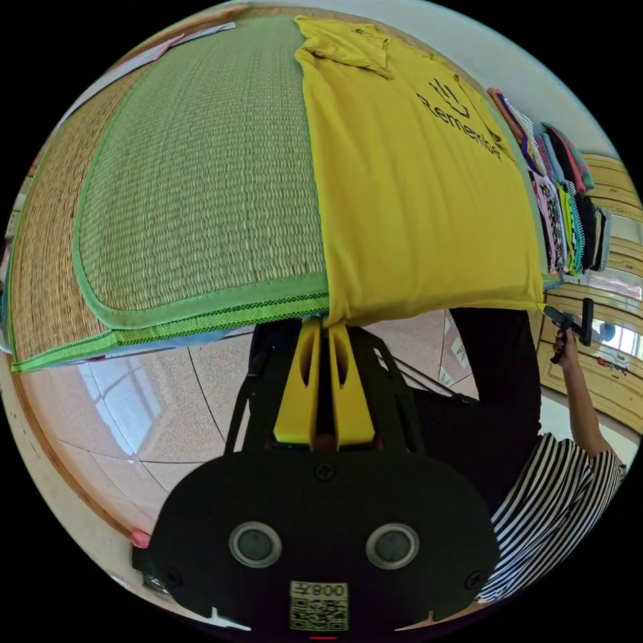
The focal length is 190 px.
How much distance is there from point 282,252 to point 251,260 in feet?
0.109

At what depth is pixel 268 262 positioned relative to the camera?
0.185m

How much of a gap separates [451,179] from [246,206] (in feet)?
1.145

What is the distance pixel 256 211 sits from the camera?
0.175 metres

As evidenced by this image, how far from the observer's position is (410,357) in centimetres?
127.9

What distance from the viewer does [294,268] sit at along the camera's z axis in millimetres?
193

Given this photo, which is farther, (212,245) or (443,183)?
(443,183)

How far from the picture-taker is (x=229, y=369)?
975 mm

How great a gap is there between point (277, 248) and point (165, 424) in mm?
1465

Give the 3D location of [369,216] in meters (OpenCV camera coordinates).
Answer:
(0.056, -0.125, 0.202)

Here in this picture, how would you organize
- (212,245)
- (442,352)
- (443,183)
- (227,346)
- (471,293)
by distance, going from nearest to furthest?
1. (212,245)
2. (443,183)
3. (471,293)
4. (227,346)
5. (442,352)

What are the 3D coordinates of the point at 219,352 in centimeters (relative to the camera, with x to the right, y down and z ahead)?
(-55.7, 16.4, 94.1)

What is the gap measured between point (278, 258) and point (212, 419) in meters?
1.255

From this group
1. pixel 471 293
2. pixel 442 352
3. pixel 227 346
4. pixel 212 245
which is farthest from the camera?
pixel 442 352

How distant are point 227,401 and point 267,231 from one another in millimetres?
1130

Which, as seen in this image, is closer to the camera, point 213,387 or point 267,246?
point 267,246

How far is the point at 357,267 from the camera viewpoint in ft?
0.674

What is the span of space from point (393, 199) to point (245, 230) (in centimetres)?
18.8

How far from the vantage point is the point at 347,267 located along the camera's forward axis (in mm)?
201

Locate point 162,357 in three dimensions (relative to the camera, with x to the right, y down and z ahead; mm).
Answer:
(-915, 196, 853)

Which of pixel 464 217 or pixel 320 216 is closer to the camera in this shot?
pixel 320 216

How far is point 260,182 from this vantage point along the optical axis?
171 mm

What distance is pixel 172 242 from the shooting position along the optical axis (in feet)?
0.502
